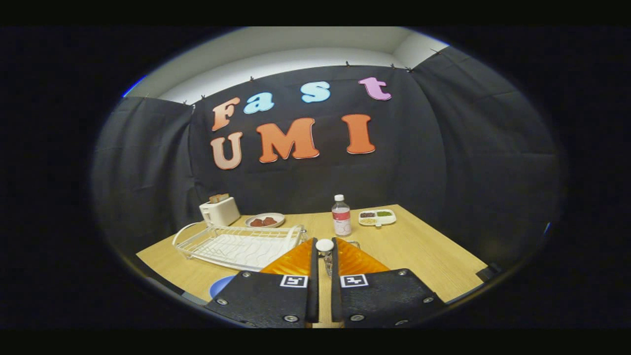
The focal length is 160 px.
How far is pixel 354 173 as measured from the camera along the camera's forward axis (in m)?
0.85

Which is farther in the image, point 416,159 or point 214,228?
point 416,159

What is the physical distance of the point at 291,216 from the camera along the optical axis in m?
0.85

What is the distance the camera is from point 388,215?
2.175ft

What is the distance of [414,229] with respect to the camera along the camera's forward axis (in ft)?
1.71

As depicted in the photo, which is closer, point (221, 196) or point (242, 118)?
point (221, 196)

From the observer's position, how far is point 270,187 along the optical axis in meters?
0.91

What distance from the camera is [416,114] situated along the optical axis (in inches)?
29.29

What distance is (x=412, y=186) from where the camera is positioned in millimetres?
821

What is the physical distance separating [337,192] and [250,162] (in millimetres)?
554

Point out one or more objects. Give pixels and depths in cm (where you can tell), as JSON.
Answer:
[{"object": "white divided tray", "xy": [377, 217], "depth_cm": 67.0}, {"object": "white cap", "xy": [339, 198], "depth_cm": 54.5}, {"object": "white spoon", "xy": [325, 244], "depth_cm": 12.5}, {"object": "wooden table", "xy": [418, 251], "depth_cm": 37.4}, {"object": "white toaster", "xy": [220, 210], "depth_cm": 66.1}, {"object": "white wire dish rack", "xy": [239, 244]}]

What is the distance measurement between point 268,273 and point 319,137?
2.771ft

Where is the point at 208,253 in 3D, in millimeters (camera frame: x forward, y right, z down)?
(423, -398, 285)

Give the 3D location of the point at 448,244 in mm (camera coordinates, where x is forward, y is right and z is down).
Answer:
(353, 405, 218)

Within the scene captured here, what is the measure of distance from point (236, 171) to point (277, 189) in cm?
30.6

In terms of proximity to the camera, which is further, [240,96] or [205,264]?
[240,96]

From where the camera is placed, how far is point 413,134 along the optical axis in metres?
0.77

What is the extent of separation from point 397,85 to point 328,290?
3.872 ft
